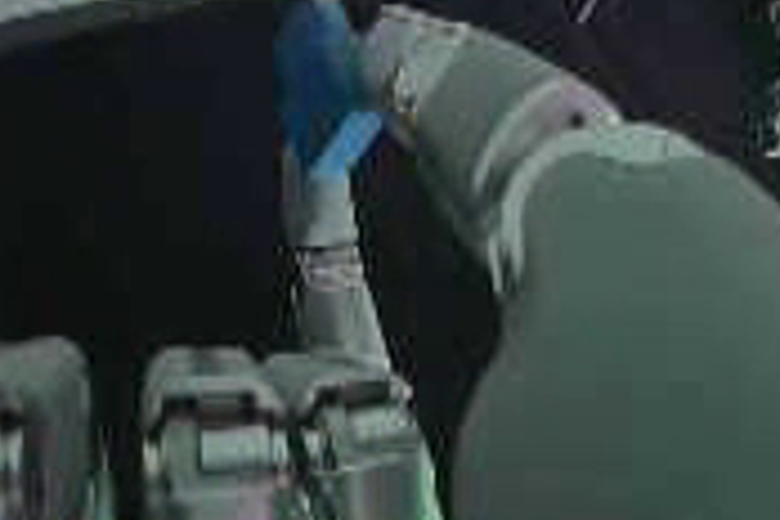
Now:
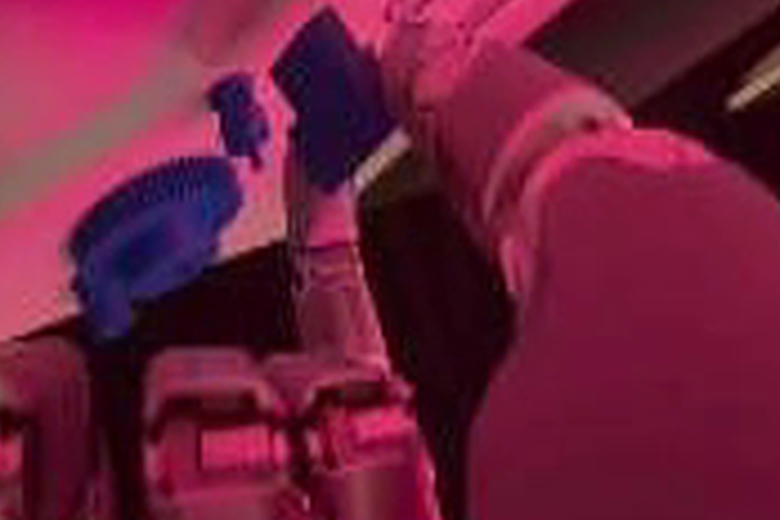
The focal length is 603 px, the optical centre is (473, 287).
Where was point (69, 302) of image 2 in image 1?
out of view
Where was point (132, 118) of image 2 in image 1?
out of view
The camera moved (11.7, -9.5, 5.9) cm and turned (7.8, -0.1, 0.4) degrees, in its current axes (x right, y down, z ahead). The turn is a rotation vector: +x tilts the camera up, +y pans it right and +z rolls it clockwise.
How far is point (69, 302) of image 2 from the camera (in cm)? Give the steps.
Same point in image 1: out of view, so can't triangulate
Depth: about 21.3 cm
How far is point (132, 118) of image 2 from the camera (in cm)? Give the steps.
Same point in image 1: out of view, so can't triangulate
Depth: about 13.7 cm
